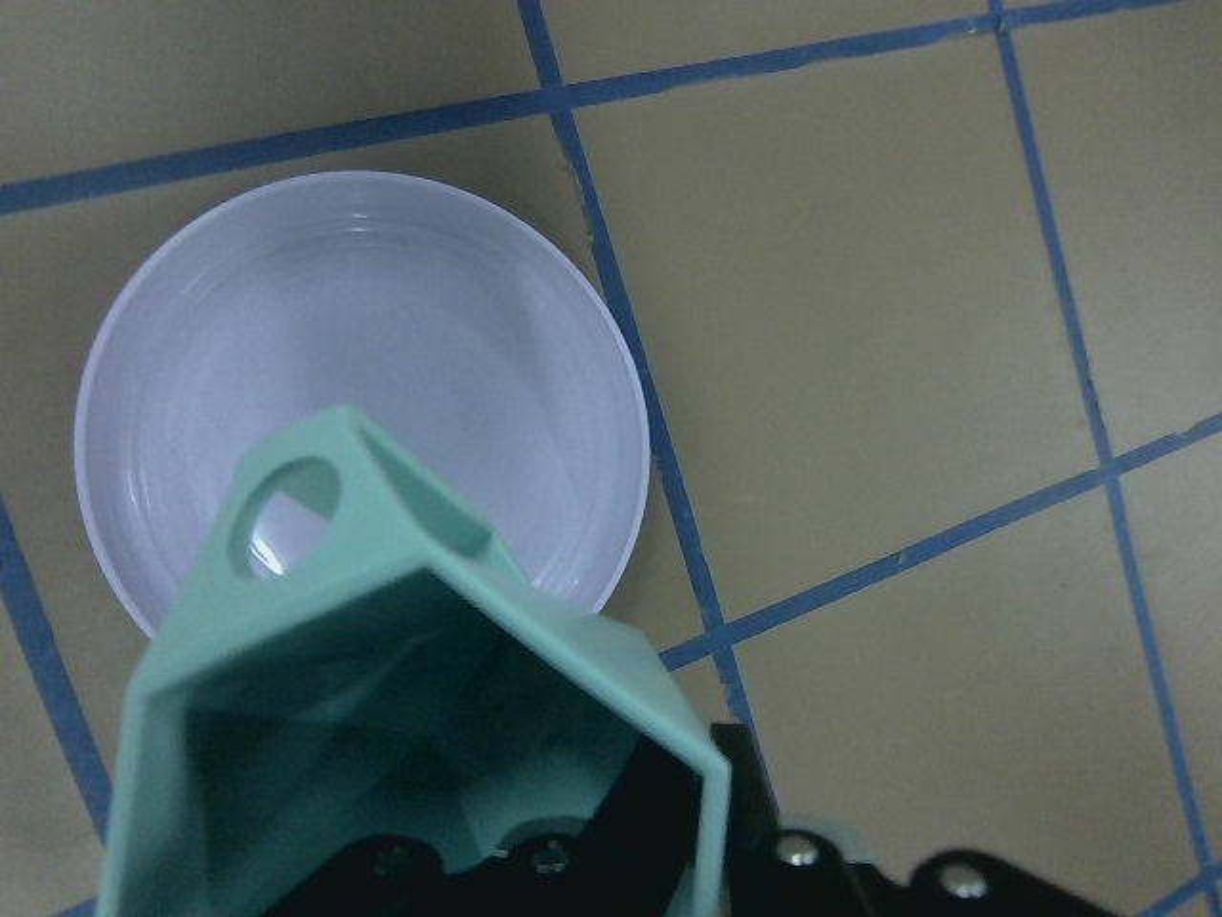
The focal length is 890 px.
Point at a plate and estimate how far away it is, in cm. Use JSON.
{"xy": [632, 421], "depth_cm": 35.2}
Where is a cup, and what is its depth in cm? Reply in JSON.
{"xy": [382, 707], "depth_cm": 17.5}
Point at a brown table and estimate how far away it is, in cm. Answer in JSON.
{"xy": [898, 287], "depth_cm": 42.2}
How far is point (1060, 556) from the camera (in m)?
0.46
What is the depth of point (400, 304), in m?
0.34
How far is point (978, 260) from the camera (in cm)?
43.9
